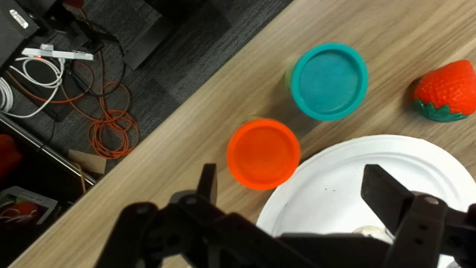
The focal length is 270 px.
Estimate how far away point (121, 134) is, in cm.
131.9
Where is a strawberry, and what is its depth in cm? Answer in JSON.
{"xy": [448, 91], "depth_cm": 20.2}
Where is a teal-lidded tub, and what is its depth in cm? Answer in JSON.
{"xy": [329, 82], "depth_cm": 18.4}
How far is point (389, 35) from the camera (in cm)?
22.7
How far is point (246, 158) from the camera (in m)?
0.193
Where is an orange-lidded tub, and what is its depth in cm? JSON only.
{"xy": [263, 153], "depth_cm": 19.3}
